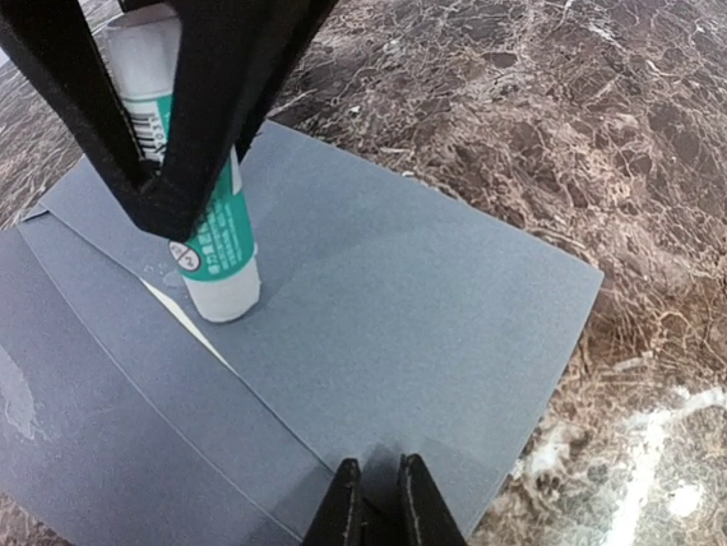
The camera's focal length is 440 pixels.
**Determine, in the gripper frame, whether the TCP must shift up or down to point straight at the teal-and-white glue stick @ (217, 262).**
up

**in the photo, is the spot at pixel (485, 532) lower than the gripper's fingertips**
yes

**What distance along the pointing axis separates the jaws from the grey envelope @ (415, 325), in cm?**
3.7 centimeters

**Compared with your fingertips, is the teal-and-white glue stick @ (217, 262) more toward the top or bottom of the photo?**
top

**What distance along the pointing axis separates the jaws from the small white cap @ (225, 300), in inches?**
1.4 inches

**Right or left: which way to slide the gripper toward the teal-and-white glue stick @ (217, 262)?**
left

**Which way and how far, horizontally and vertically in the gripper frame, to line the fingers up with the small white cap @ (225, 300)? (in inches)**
left by 1.7 inches, up by 1.0 inches

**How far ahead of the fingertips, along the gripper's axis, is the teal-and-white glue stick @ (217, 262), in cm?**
3.0 centimeters

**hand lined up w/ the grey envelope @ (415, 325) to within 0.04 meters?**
yes

